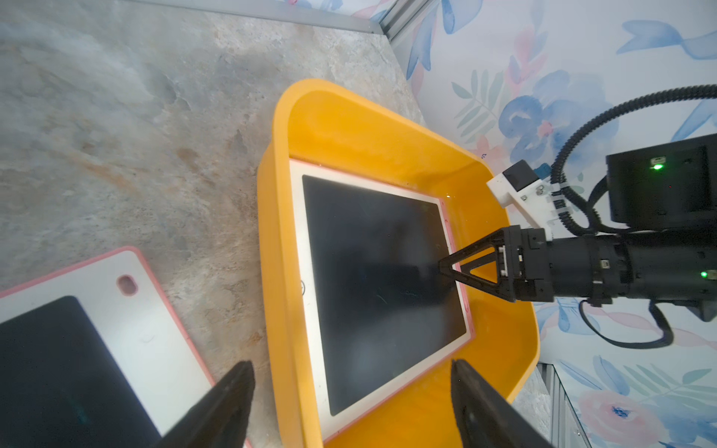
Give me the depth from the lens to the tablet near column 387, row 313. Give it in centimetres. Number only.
24.4
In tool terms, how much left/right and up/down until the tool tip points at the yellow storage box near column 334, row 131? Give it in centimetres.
1.5 to the left / 6.2 up
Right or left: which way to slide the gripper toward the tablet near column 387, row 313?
right
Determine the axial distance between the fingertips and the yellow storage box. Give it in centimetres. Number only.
15.5
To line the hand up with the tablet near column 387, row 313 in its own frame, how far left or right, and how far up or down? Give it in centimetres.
3.3 to the right / 9.1 down
